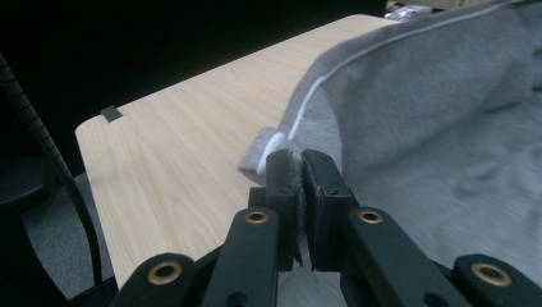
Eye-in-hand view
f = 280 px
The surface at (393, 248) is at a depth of 5.9 cm.
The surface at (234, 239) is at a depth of 6.2 cm.
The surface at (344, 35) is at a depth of 50.9 cm.
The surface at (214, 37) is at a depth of 92.9 cm.
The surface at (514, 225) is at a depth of 20.2 cm.
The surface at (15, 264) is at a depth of 34.4 cm.
